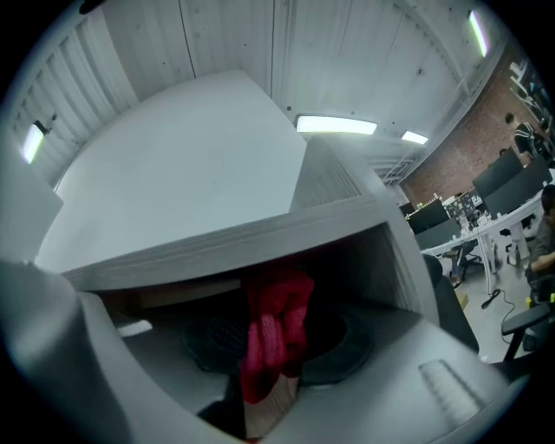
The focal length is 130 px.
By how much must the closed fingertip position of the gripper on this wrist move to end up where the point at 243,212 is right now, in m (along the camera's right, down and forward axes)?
(-0.041, -0.066, 0.075)

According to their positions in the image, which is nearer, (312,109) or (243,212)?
(243,212)

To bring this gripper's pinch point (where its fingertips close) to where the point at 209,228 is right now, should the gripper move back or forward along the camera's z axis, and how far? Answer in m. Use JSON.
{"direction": "forward", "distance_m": 0.063}

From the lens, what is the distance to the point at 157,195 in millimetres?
186

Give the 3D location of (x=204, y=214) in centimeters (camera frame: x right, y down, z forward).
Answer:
(-10.7, -1.1, 17.7)

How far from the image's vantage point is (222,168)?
21.3 cm

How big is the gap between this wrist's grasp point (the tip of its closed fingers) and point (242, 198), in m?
0.131

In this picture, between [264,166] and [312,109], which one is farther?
[312,109]

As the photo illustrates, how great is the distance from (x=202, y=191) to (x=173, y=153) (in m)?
0.156

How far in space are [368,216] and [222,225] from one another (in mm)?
171

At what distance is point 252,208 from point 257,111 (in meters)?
0.328

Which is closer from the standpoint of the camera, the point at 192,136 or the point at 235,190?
the point at 235,190

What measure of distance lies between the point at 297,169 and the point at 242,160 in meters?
0.101

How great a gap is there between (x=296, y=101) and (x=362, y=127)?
2.951ft

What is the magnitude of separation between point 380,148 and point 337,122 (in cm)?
220.0

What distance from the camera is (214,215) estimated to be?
17.8 centimetres

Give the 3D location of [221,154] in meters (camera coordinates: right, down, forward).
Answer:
(-0.108, -0.131, 0.228)

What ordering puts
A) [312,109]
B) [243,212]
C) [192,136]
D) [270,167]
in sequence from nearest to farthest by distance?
[243,212]
[270,167]
[192,136]
[312,109]

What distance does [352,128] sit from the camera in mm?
1293

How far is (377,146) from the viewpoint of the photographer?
228.8cm

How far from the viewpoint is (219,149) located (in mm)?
234

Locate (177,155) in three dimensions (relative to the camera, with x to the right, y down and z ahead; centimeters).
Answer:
(-21.8, -14.5, 22.7)

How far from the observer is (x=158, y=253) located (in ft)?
0.139

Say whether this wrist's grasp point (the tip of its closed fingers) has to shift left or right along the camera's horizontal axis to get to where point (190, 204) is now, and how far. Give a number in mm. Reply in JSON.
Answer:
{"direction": "left", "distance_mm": 129}

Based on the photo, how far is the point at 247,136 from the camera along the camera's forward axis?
25.5 centimetres

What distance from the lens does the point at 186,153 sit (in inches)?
9.03

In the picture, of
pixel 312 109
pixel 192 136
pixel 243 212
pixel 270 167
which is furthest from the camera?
pixel 312 109
